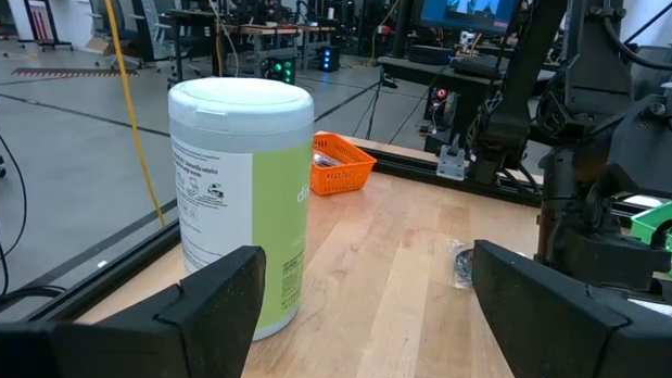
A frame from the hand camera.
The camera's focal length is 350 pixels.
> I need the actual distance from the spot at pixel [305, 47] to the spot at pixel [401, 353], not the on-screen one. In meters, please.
5.77 m
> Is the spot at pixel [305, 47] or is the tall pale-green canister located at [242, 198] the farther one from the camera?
the spot at pixel [305, 47]
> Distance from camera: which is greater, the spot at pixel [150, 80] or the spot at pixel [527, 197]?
the spot at pixel [150, 80]
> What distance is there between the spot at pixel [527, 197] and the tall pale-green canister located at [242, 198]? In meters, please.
0.55 m
